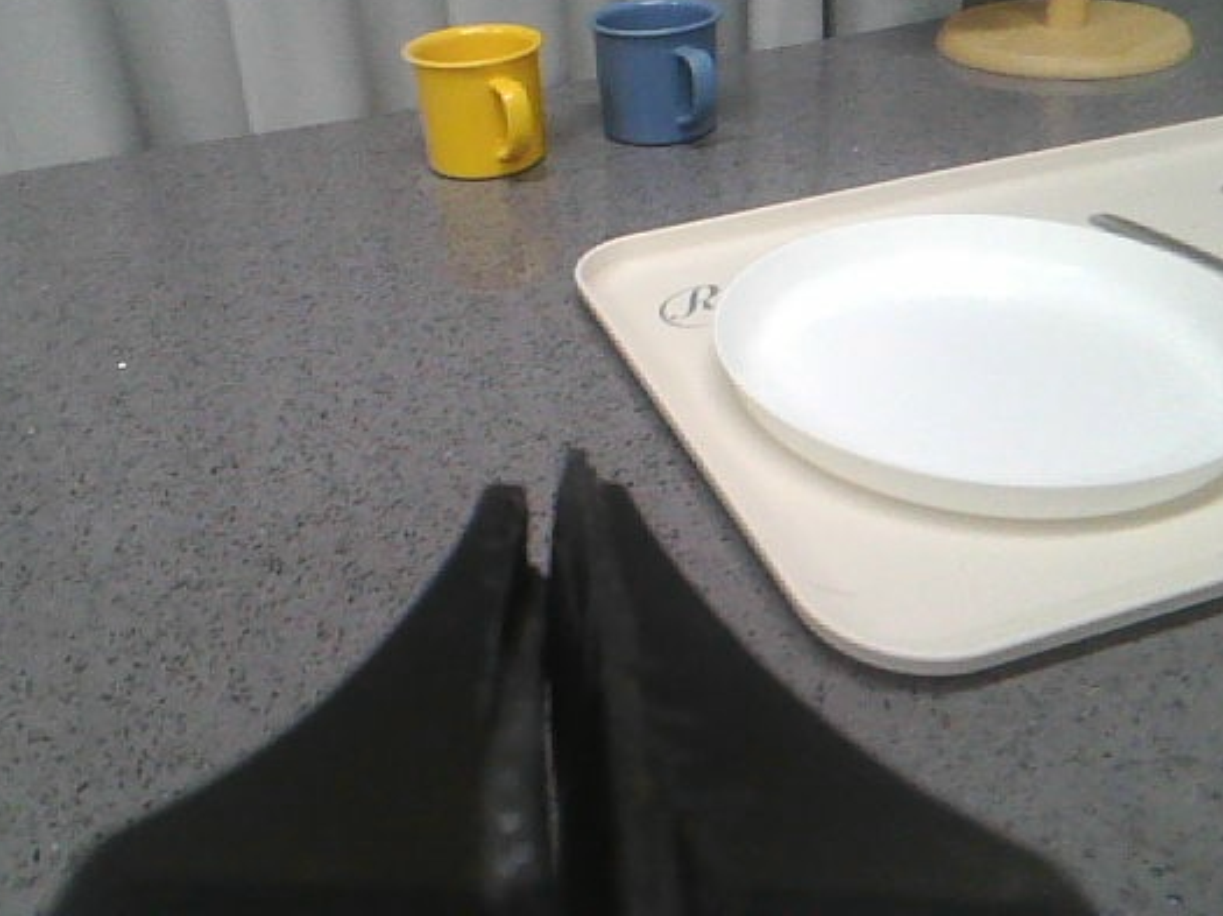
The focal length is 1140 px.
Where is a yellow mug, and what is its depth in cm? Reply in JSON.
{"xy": [478, 71], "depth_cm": 59.4}
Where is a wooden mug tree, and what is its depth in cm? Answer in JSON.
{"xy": [1075, 36], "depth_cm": 72.3}
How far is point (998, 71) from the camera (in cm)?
71.3
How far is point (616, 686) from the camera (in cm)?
8.1
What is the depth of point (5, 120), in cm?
69.4
